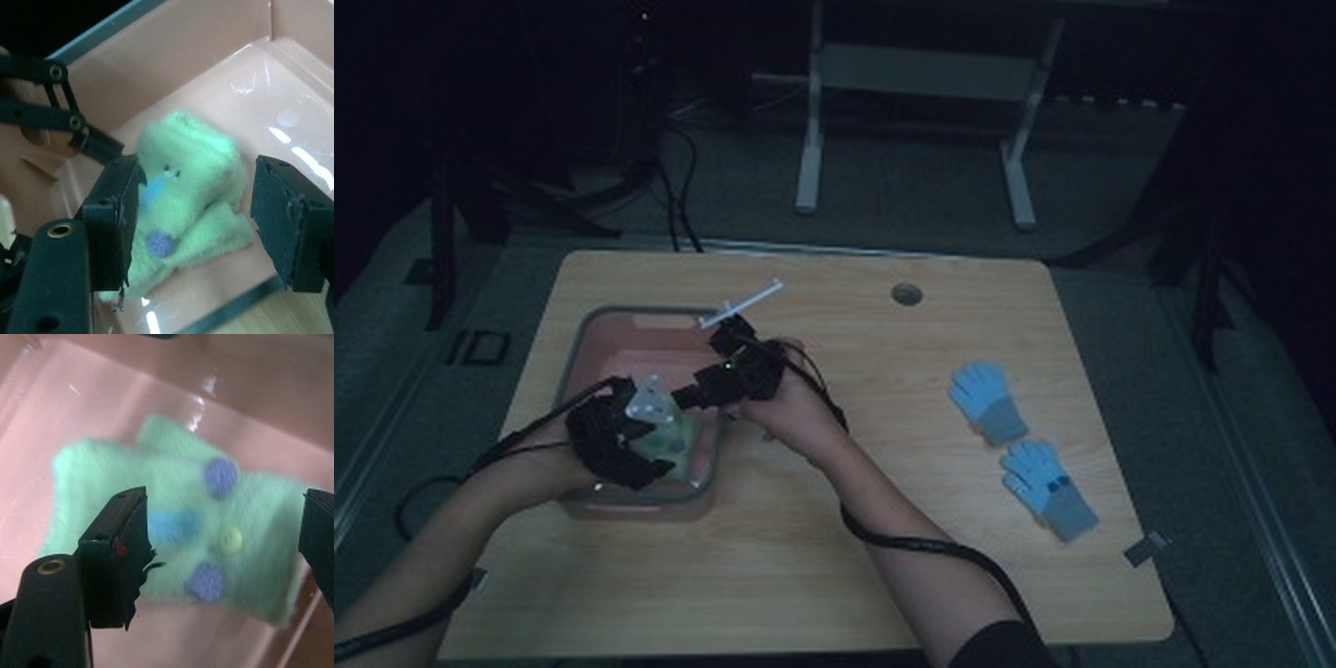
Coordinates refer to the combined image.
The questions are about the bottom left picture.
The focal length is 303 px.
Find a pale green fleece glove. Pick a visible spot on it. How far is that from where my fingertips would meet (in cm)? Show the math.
Where the fingertips would meet: at (223, 521), depth ≈ 11.4 cm
Pale green fleece glove: at (181, 494), depth ≈ 10.9 cm
Forward = object depth − fingertip depth = 10.9 − 11.4 = -0.5 cm
Right of the fingertips ≈ -1.5 cm
Down from the fingertips ≈ -1.0 cm
Total distance = √(forward² + right² + down²) = √((-0.5)² + (-1.5)² + (-1.0)²) = 1.9 cm
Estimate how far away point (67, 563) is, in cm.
6.8
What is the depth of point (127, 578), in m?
0.08
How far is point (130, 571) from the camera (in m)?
0.08
